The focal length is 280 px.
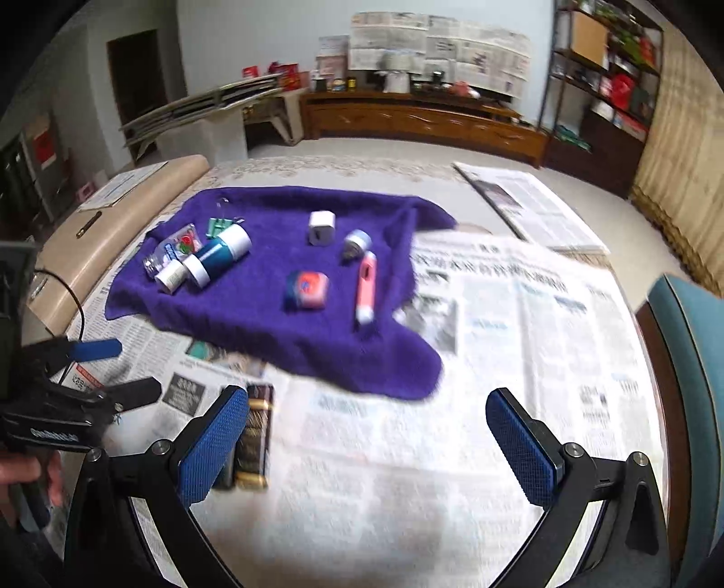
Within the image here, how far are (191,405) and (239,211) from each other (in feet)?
0.90

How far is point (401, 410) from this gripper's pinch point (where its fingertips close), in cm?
7.3

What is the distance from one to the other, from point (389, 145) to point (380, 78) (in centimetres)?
55.2

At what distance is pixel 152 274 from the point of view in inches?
10.20

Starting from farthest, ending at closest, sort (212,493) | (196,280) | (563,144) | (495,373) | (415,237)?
(563,144) → (415,237) → (196,280) → (495,373) → (212,493)

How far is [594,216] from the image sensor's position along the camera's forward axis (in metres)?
1.24

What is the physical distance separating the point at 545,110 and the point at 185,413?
2.69 meters

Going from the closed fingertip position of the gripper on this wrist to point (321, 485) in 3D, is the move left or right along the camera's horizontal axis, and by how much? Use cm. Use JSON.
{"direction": "left", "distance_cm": 3.1}

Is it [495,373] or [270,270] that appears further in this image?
[270,270]

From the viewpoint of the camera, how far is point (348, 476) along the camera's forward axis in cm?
15.9

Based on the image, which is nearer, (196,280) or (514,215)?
(196,280)

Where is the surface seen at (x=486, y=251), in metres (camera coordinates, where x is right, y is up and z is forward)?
(0.137, 0.066, 0.295)

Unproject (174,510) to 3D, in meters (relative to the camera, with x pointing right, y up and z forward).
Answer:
(-0.044, -0.046, 0.039)

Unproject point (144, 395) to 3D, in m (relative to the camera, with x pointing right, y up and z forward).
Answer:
(-0.137, -0.053, 0.125)

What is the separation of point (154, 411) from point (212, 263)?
15.6 centimetres

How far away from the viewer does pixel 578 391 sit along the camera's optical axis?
18.6cm

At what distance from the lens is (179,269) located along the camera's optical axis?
0.823ft

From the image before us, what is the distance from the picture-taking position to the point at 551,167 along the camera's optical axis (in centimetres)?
162.1

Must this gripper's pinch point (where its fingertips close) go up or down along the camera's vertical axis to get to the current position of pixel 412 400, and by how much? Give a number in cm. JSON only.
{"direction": "down", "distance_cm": 2.9}

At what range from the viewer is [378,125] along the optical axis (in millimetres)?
1671

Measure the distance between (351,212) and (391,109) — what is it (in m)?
1.78

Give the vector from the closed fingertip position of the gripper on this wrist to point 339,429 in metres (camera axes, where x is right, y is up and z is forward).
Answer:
(-0.020, -0.046, 0.051)

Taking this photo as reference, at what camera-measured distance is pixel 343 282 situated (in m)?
0.26

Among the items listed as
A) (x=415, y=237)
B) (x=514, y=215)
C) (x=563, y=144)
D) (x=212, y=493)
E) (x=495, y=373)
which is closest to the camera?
(x=212, y=493)

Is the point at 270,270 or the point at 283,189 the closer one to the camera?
the point at 270,270

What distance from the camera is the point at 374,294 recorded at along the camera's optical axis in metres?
0.24

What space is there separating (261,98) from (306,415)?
6.552ft
